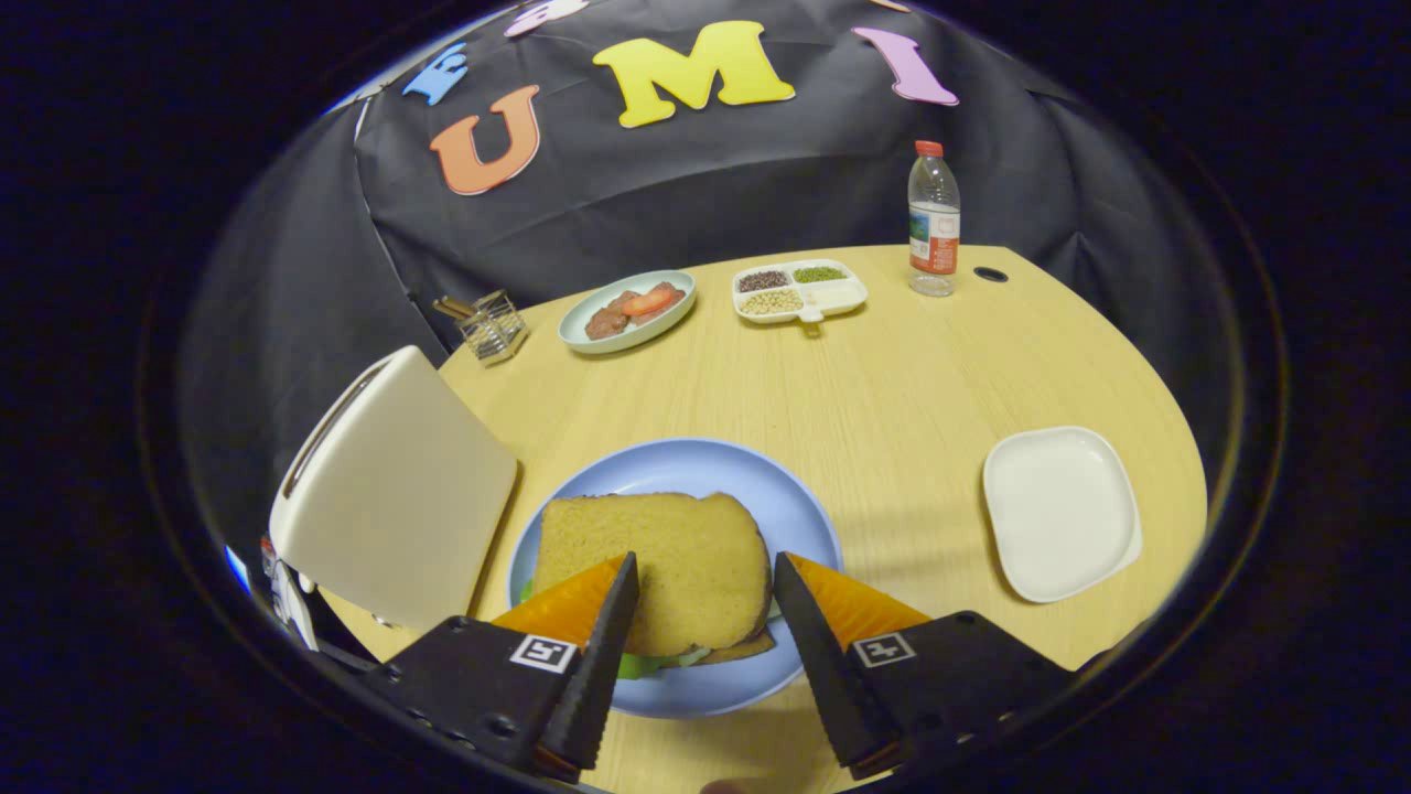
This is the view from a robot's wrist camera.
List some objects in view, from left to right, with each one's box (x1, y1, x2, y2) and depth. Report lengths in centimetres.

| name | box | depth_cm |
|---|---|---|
| sandwich | [531, 493, 773, 674] | 14.3 |
| meat slice | [585, 290, 638, 340] | 45.5 |
| white divided tray | [732, 259, 869, 323] | 38.2 |
| plastic water bottle | [908, 141, 960, 297] | 26.7 |

